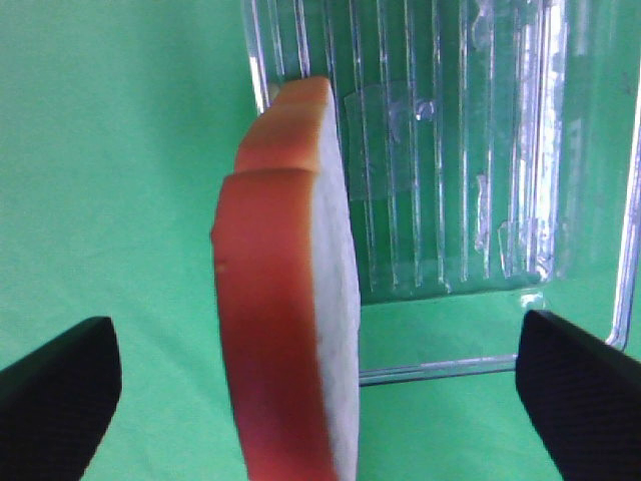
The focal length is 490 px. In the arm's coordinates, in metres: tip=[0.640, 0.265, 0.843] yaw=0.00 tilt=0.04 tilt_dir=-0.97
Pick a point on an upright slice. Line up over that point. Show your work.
Upright slice: pixel (299, 331)
Going straight down, the gripper lands at: (318, 348)
Gap right in the image ~ -0.005 m
Gap up in the image ~ 0.020 m
Image right, in the arm's axes = (cos(yaw), sin(yaw)) = (cos(0.00), sin(0.00)) = (1.000, 0.000)
Image up, in the arm's axes = (-sin(yaw), cos(yaw)) = (0.000, 1.000)
Move = gap right * image right + gap up * image up = -0.005 * (1.000, 0.000) + 0.020 * (0.000, 1.000) = (-0.005, 0.020) m
New position = tip + move = (0.640, 0.265) + (-0.005, 0.020) = (0.635, 0.285) m
Distance to move = sqrt((-0.005)**2 + 0.020**2) = 0.021 m
Lined up before the move (within 0.02 m)? 0.021 >= 0.02, so no
